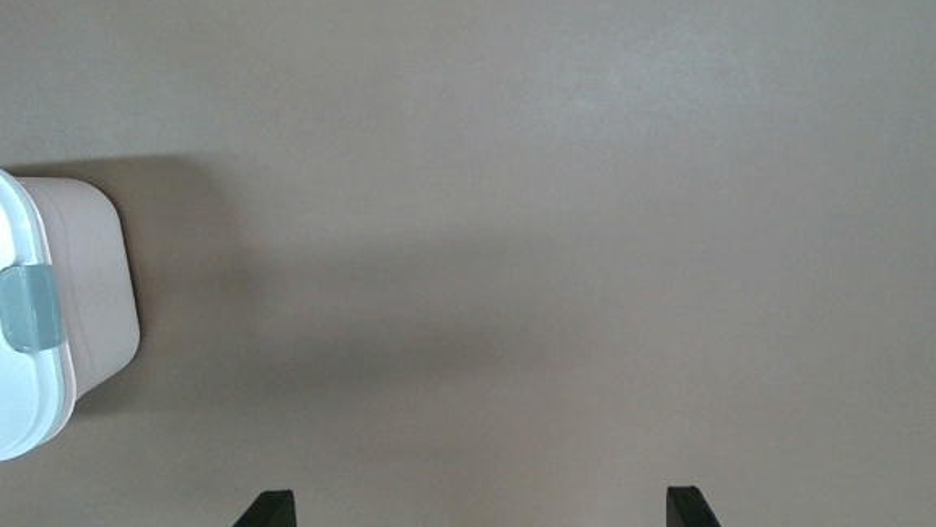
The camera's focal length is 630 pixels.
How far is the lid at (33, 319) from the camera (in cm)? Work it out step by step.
Actual span ~ 19.7 cm
Edges: (33, 204), (33, 446)
Span in pixels = 446 - 204 = 242 px
Distance from the camera = focal length * actual span / span in pixels = 630 * 19.7 / 242 = 51.3 cm
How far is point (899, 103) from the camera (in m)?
0.573
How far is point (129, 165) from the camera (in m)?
0.610
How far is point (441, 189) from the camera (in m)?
0.604
